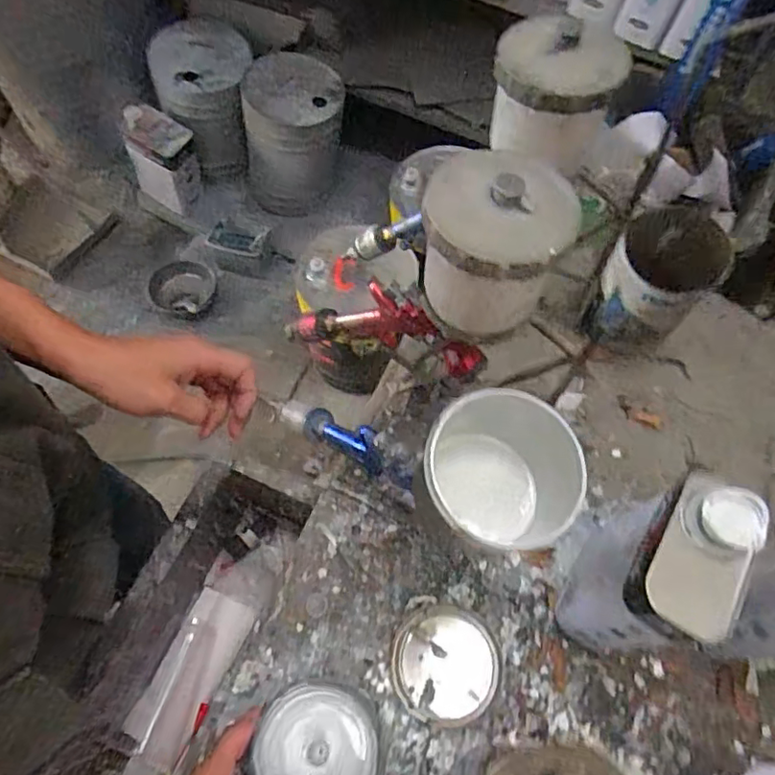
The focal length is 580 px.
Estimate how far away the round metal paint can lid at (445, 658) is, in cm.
51.4
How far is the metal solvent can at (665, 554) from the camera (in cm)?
47.5
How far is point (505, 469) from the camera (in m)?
0.348
